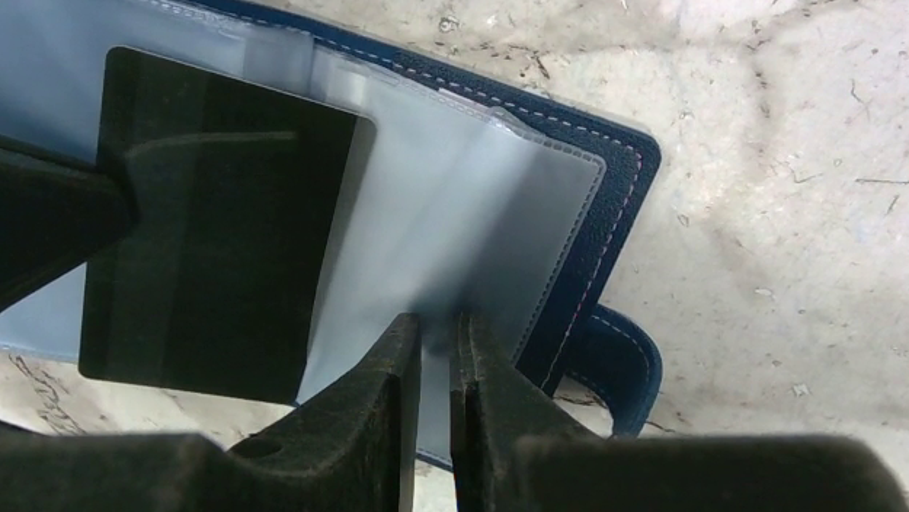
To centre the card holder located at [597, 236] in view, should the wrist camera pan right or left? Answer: Right.
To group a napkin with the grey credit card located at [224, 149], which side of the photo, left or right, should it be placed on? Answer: Left.
